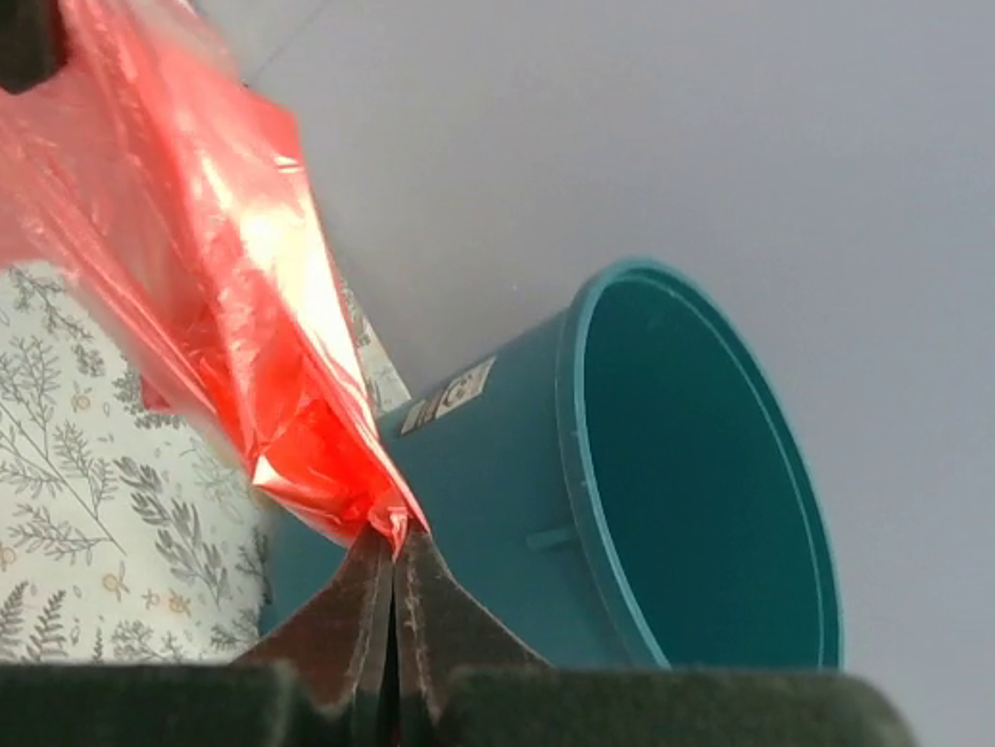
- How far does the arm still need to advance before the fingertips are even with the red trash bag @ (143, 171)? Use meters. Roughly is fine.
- 0.04 m.
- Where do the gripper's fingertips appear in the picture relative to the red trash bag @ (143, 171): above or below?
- Below.
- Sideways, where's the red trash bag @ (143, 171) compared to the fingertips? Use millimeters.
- Left by 46 mm.
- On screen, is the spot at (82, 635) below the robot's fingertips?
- Yes.
